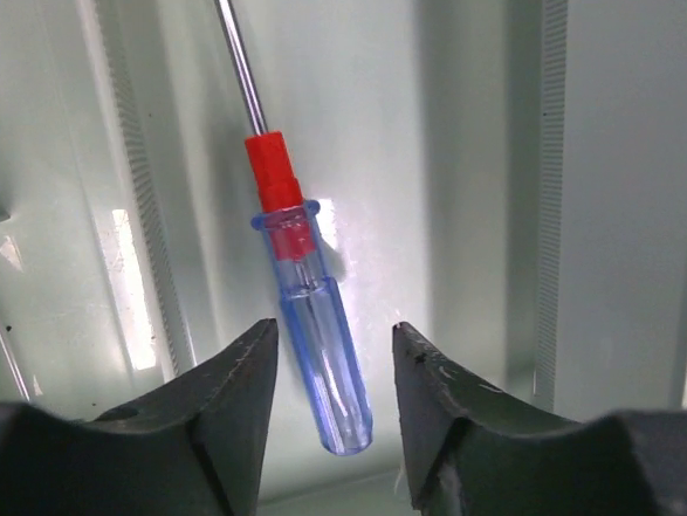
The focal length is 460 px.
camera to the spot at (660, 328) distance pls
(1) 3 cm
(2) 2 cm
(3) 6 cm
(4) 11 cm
(4) 11 cm

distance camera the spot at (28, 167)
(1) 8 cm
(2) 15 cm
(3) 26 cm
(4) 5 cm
(3) 26 cm

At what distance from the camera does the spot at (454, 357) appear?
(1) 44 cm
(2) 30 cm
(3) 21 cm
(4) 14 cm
(3) 21 cm

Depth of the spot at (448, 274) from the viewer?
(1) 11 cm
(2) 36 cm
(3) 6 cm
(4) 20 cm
(4) 20 cm

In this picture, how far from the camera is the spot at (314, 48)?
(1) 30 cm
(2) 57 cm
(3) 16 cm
(3) 16 cm

